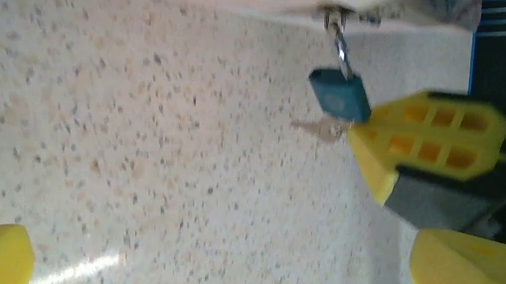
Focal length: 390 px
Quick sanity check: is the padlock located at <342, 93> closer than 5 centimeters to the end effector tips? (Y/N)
N
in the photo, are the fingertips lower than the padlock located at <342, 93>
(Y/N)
Y
